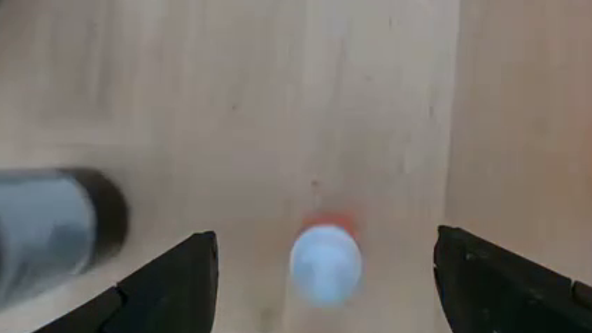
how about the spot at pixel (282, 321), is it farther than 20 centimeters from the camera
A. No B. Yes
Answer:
A. No
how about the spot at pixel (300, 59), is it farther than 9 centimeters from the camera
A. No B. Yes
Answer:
B. Yes
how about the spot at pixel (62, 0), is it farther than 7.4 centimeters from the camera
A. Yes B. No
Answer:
A. Yes
